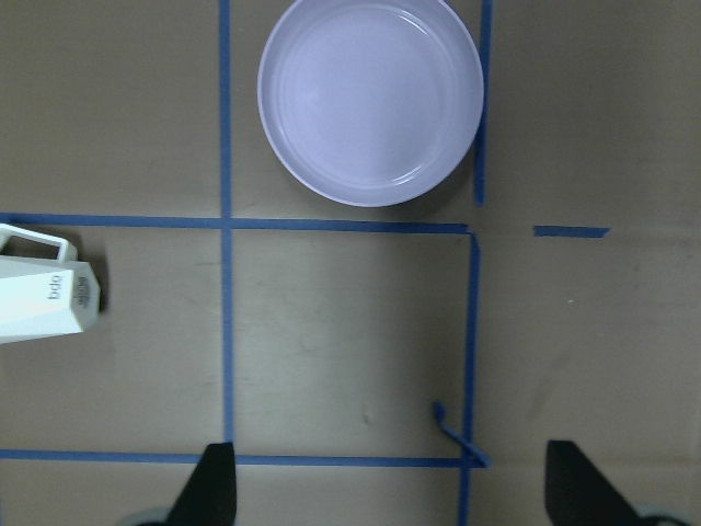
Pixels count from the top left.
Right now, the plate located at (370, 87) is 37.8 cm from the gripper tips.
